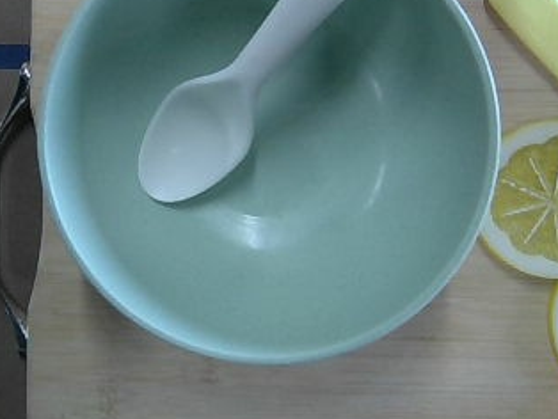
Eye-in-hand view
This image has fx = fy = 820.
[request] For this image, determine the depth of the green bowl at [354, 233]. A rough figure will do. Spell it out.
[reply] two hundred eighty-five millimetres
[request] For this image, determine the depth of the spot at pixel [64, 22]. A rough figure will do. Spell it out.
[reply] three hundred nine millimetres
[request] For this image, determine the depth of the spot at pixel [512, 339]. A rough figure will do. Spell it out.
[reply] three hundred twenty-eight millimetres
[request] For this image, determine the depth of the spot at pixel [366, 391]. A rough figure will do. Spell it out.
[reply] three hundred twenty-seven millimetres
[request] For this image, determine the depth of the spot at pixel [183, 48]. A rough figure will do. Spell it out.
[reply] two hundred eighty-four millimetres
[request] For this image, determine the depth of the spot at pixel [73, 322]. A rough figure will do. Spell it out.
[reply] three hundred nineteen millimetres
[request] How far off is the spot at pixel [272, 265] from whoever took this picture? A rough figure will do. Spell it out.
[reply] two hundred ninety-one millimetres
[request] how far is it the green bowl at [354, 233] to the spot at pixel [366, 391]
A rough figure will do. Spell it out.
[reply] seventy-four millimetres
